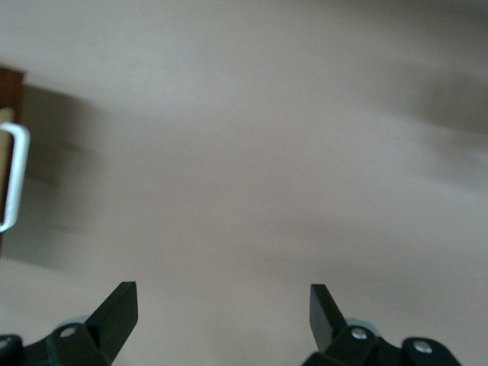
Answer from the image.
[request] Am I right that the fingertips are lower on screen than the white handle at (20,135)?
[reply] Yes.
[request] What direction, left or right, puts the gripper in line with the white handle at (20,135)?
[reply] Left.
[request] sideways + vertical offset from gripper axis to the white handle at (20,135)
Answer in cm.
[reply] 32cm to the left, then 10cm up.
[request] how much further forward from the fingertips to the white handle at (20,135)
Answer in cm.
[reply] 29cm.
